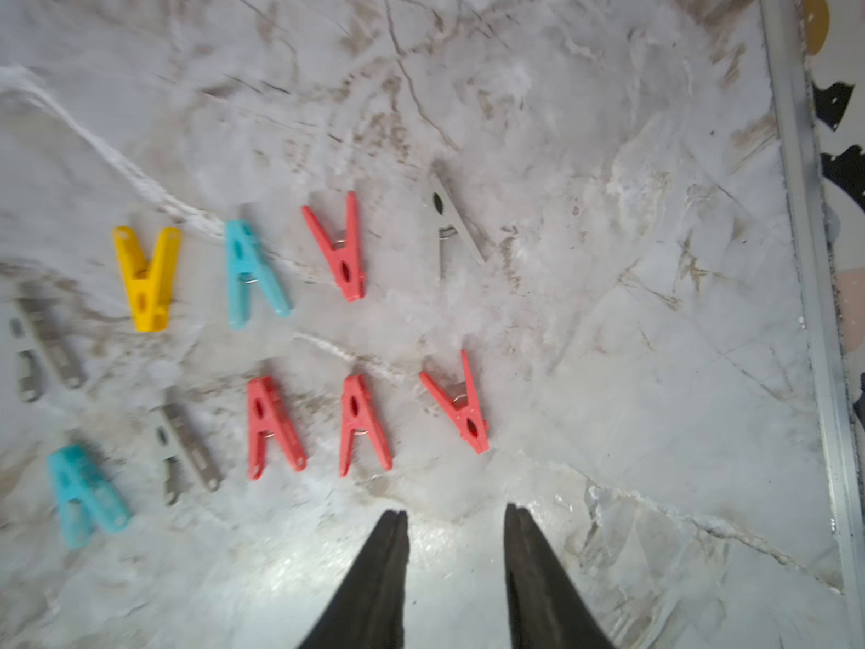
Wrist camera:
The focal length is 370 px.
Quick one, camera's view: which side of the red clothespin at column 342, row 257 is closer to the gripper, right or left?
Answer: right
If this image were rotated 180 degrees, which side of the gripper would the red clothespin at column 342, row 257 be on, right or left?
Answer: right
